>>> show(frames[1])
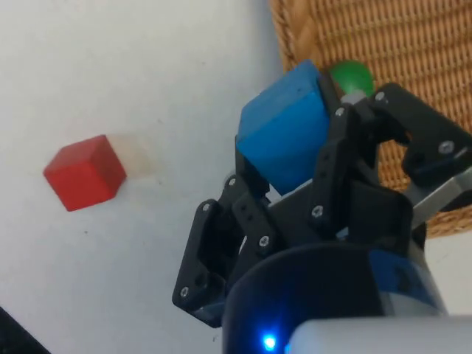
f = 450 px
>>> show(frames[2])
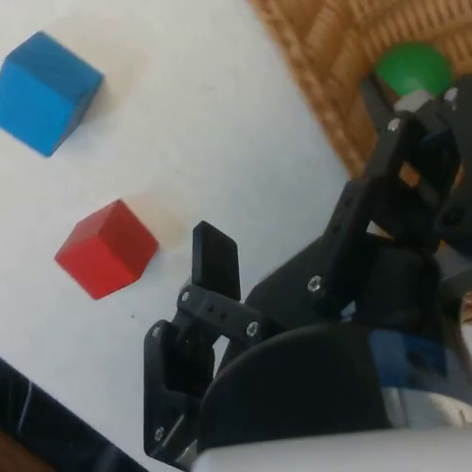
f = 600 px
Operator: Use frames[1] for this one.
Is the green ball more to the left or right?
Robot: right
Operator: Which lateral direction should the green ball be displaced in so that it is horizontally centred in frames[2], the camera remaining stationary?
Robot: left
